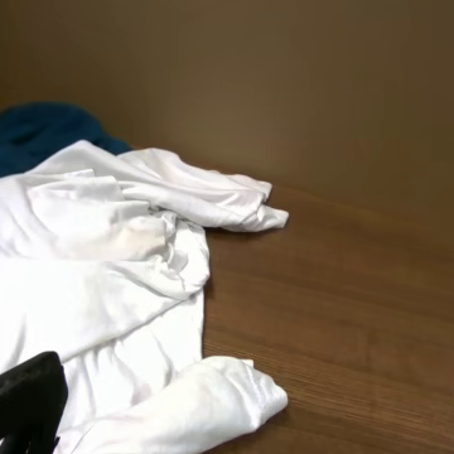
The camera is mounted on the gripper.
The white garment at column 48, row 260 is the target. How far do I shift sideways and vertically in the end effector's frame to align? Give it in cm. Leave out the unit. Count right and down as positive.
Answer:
[-17, 9]
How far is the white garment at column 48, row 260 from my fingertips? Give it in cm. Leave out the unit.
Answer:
29
